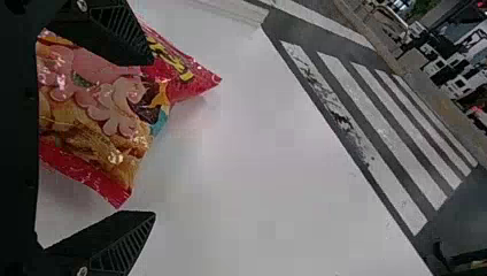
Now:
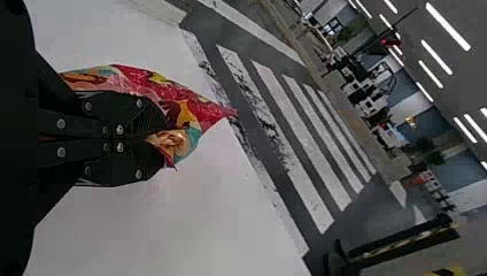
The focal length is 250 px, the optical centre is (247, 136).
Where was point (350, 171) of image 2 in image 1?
[443, 164]
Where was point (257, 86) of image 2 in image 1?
[325, 78]
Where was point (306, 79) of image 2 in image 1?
[377, 64]
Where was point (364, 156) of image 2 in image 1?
[459, 146]
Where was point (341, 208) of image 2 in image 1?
[436, 207]
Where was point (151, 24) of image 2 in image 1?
[237, 28]
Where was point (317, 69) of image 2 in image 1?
[390, 51]
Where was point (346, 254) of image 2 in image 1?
[447, 261]
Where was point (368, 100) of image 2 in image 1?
[458, 79]
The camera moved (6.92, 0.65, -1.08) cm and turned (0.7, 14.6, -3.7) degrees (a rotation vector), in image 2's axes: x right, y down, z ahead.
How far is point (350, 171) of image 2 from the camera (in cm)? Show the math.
In image 1: (443, 164)
Lens distortion: small
Without the rotation = (443, 164) rotated by (-0.7, -14.6, 3.7) degrees = (354, 172)
Shift in x = 354 - 350 = 4 px, too small to triangulate
Estimated depth ≈ 396.9 cm
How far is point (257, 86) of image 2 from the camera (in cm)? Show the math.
In image 1: (325, 78)
Lens distortion: small
Without the rotation = (325, 78) rotated by (-0.7, -14.6, 3.7) degrees = (262, 87)
Shift in x = 262 - 257 = 5 px, too small to triangulate
Estimated depth ≈ 303.9 cm
